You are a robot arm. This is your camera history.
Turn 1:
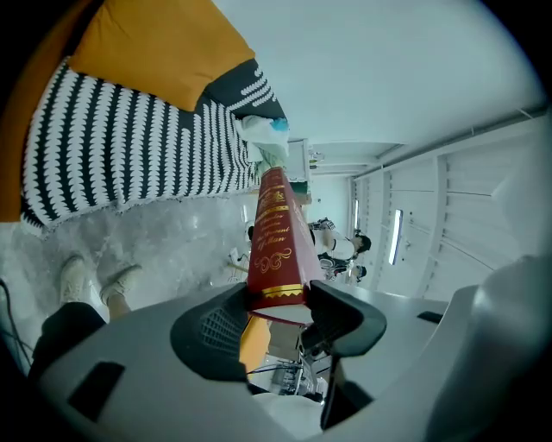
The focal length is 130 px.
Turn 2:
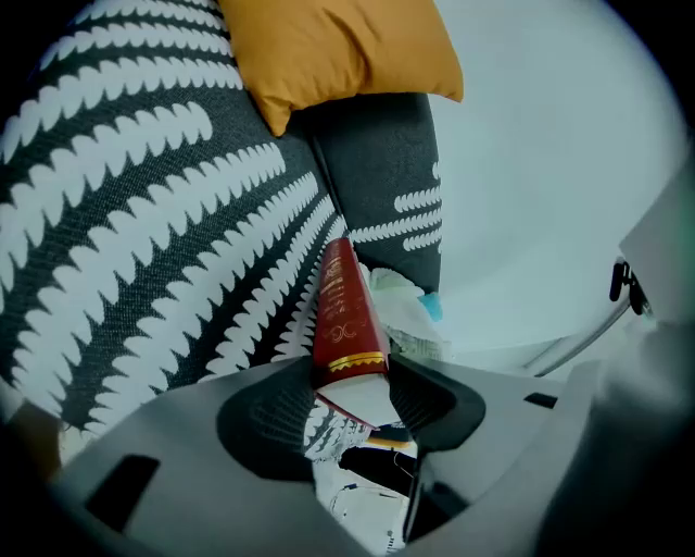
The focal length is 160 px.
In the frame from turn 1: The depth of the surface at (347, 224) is 185.0 in.
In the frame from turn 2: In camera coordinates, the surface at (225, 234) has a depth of 4.8 in.
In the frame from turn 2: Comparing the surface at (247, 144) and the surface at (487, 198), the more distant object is the surface at (487, 198).
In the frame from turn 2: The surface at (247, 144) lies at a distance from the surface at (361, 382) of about 10.0 in.
